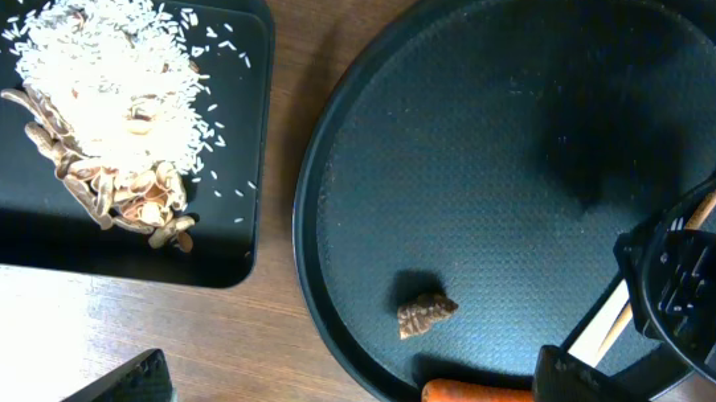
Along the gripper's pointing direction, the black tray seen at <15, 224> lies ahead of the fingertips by 20.3 cm.
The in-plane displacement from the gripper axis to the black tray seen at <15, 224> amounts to 24.6 cm left and 6.6 cm down.
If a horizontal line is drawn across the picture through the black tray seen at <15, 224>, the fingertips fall below it.
